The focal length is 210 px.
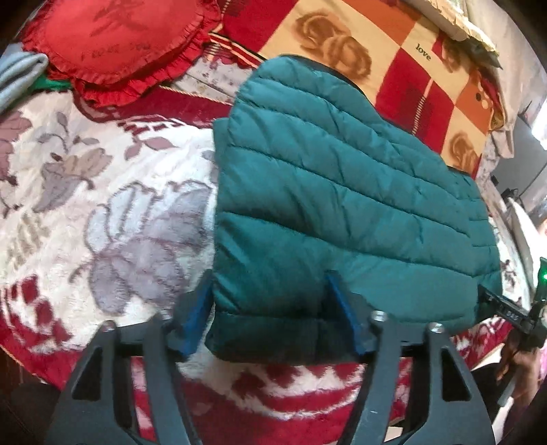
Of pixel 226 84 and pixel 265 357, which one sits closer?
pixel 265 357

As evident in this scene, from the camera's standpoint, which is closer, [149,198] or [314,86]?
[314,86]

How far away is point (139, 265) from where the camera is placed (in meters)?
0.14

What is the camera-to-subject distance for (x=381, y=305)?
10.8 centimetres

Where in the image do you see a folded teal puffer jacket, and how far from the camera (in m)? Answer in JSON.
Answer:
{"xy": [341, 191], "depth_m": 0.123}

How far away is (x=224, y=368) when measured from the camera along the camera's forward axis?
12.2cm

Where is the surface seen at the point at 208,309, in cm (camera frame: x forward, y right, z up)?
(9.4, -3.1, -4.1)

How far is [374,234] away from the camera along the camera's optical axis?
120mm

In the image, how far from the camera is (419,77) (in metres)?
0.35

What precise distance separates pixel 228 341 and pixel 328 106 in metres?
0.18

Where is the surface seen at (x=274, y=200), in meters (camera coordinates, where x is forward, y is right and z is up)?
(0.112, 0.002, 0.013)

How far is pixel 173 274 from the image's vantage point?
13.8cm

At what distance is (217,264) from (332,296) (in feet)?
0.19

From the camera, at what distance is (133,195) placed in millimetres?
173

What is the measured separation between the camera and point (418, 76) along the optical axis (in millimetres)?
347

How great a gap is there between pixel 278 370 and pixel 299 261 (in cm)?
9.3

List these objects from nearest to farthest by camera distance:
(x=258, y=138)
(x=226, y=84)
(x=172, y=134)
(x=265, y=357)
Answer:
(x=265, y=357)
(x=258, y=138)
(x=172, y=134)
(x=226, y=84)

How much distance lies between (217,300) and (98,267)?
0.12m
